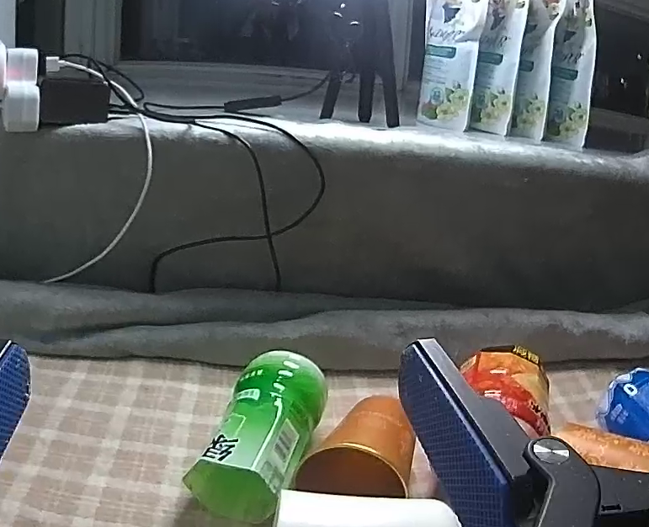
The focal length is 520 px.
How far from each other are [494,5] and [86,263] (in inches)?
23.28

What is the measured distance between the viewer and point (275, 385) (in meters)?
0.340

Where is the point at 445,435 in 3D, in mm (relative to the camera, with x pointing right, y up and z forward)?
(25, -34, 97)

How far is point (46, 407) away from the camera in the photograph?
0.352m

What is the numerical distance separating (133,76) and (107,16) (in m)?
0.158

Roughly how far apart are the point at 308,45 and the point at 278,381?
0.996 meters

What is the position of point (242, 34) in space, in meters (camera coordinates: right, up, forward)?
(-0.179, 0.531, 1.115)

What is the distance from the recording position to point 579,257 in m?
0.520

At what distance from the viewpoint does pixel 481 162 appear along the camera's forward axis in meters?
0.464

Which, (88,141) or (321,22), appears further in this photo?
(321,22)

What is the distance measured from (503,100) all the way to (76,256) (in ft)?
1.766

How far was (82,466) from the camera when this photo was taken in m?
0.309

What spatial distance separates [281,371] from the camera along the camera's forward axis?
13.84 inches

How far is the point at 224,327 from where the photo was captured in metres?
0.443

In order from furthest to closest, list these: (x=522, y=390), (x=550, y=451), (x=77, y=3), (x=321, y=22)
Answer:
(x=321, y=22) → (x=77, y=3) → (x=522, y=390) → (x=550, y=451)

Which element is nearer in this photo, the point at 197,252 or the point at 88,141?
the point at 88,141

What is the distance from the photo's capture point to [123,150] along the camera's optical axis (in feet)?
1.346

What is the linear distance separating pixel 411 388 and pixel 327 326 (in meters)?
0.340

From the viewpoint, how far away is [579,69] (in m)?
0.613

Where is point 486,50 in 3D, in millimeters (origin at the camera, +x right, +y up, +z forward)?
(220, 264, 610)

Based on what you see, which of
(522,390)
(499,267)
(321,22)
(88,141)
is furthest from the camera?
(321,22)

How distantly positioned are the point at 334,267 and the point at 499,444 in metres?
0.398

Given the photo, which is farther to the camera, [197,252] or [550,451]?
[197,252]
